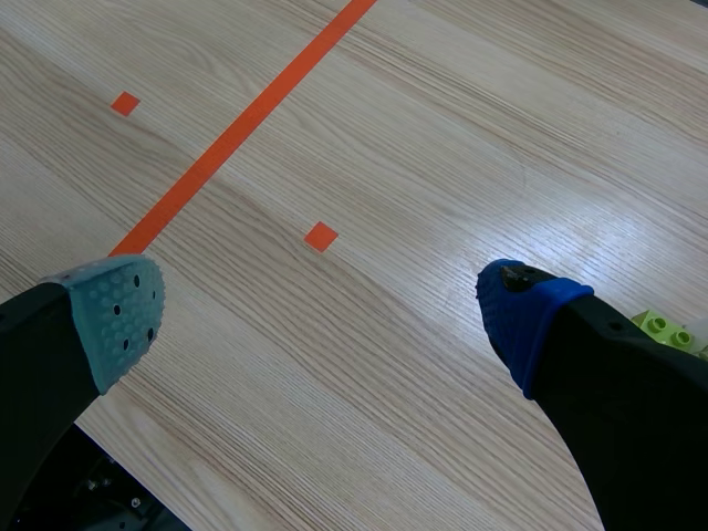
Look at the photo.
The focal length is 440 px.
depth of the green brick located at (x=664, y=329) - 0.288 m
depth of the spot at pixel (x=257, y=389) - 0.304 m
depth of the spot at pixel (x=293, y=410) - 0.299 m
depth of the spot at pixel (x=561, y=126) - 0.369 m
depth of the spot at pixel (x=501, y=92) - 0.381 m
depth of the spot at pixel (x=177, y=102) - 0.381 m
the spot at pixel (x=177, y=102) to the green brick located at (x=664, y=329) dist - 0.423 m
